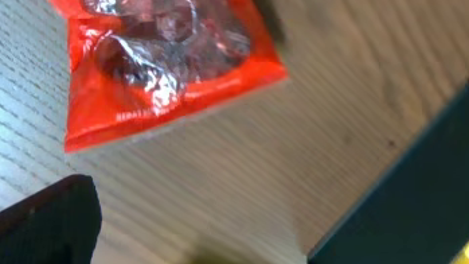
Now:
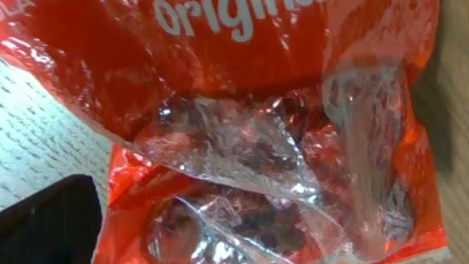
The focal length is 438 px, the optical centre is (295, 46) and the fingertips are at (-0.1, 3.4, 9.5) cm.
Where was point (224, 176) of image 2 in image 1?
out of view
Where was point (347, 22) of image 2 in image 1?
out of view
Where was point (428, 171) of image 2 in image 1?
[258, 25]
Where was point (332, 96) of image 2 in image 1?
out of view
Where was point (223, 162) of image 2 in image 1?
out of view
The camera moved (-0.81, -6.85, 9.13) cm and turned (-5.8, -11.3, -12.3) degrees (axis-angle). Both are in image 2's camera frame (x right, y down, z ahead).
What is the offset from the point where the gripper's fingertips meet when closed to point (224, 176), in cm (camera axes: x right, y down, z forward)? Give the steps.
In image 1: out of view, so can't triangulate
Depth ≈ 8.8 cm
Right of the camera = (x - centre x) × depth / focal length = (224 - 295) × 8.8 / 438 = -1.4 cm
Down from the camera = (y - centre y) × depth / focal length = (176 - 46) × 8.8 / 438 = 2.6 cm
From the fingertips = (right, down, depth) - fingertips = (-1.4, 2.6, 8.8) - (-0.1, 3.4, 9.5) = (-1.3, -0.8, -0.7) cm
Between the fingers? maybe
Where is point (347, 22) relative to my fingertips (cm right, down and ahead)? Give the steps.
In image 1: out of view, so can't triangulate
Depth ≈ 7.8 cm
Right of the camera = (x - centre x) × depth / focal length = (347 - 295) × 7.8 / 438 = 0.9 cm
Down from the camera = (y - centre y) × depth / focal length = (22 - 46) × 7.8 / 438 = -0.4 cm
From the fingertips = (right, down, depth) - fingertips = (0.9, -0.4, 7.8) - (-0.1, 3.4, 9.5) = (1.0, -3.8, -1.7) cm
Between the fingers? no
